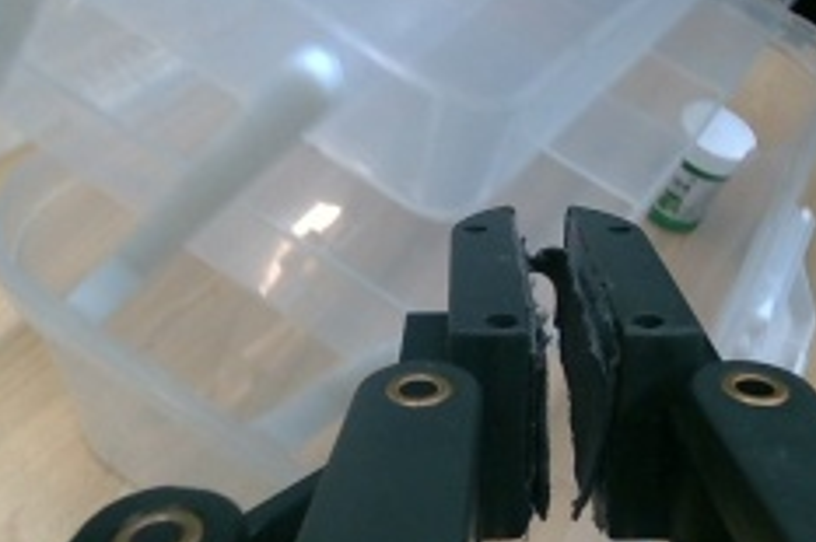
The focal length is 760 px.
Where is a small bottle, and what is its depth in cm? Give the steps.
Pixel: (674, 215)
Opposite edges: (684, 227), (726, 109)
Size in the image = sqrt((726 - 684)^2 + (227 - 109)^2) = 125 px
True size: about 6.3 cm
Distance = focal length * true size / size in the image = 760 * 6.3 / 125 = 38.3 cm
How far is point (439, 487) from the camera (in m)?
0.063
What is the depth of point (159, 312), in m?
0.302
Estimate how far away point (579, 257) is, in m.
0.107
